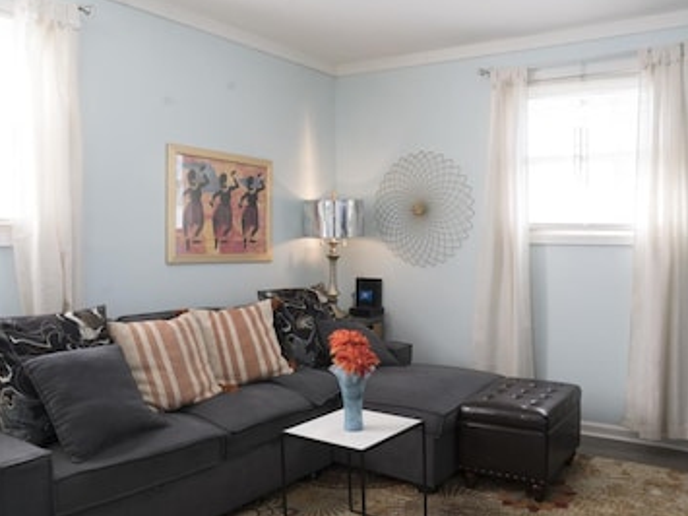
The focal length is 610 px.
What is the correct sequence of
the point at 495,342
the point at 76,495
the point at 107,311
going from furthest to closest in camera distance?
1. the point at 495,342
2. the point at 107,311
3. the point at 76,495

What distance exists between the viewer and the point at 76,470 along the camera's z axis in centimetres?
232

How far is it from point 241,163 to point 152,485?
2295mm

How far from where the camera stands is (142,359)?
3.00 meters

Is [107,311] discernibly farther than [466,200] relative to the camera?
No

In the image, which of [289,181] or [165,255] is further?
[289,181]

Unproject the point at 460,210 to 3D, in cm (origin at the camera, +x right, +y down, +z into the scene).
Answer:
(86, -35, 439)

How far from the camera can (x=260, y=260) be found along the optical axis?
14.4 ft

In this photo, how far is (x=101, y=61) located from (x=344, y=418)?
2311mm

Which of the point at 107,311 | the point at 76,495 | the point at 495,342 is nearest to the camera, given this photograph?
the point at 76,495

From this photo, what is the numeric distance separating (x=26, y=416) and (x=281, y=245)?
228 centimetres

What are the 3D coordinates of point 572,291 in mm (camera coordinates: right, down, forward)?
(1528, 226, 3916)

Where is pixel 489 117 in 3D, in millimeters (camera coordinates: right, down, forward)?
(1027, -985, 4202)

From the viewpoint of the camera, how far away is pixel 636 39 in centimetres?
364

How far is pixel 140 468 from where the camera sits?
96.9 inches

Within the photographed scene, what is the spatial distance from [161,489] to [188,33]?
2.66 meters

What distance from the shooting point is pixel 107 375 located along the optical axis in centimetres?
265

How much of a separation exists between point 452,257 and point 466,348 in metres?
0.68

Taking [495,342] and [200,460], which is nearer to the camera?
[200,460]

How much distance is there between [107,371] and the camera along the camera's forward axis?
2.66m

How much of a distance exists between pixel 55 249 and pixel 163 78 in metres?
1.21

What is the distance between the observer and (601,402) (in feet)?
12.5

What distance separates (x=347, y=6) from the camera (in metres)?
3.68
